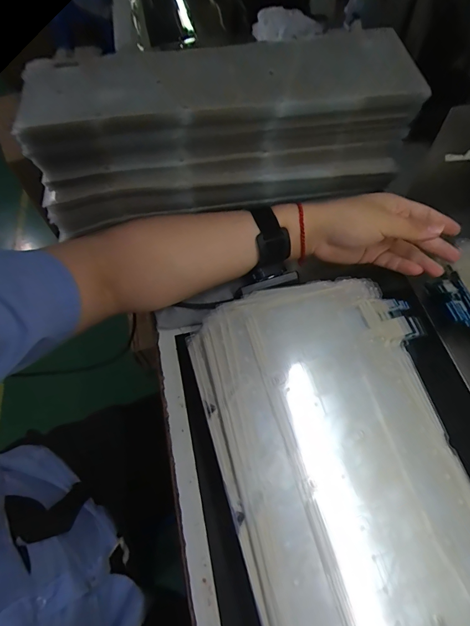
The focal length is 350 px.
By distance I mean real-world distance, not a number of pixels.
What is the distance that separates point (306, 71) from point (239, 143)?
16.8cm

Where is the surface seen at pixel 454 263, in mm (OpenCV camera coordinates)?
(242, -55, 384)

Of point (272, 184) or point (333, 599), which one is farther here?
point (272, 184)

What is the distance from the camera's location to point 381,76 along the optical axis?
1.382 ft

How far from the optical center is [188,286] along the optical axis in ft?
1.263

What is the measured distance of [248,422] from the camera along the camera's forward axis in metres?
0.305

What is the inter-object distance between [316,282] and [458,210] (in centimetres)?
24.0

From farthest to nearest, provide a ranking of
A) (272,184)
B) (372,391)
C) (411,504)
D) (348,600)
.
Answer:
1. (272,184)
2. (372,391)
3. (411,504)
4. (348,600)

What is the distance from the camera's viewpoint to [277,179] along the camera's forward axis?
17.32 inches

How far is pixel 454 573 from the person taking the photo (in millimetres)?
248

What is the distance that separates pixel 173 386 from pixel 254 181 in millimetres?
267

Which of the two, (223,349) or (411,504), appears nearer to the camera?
(411,504)

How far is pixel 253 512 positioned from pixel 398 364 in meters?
0.186

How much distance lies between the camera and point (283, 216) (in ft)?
1.213

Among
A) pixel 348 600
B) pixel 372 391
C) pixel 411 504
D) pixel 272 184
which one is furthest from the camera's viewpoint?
pixel 272 184

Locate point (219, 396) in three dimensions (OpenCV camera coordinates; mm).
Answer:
(-14, 77, 319)

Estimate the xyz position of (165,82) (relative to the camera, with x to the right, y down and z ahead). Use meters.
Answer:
(-0.087, -0.287, 0.434)

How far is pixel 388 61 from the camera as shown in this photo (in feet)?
1.383

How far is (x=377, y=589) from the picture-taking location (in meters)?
0.243

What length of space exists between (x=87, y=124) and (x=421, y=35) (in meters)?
0.436

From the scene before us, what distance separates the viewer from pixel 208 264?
368mm

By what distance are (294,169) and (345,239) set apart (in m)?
0.140

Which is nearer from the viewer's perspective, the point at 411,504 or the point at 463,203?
the point at 411,504
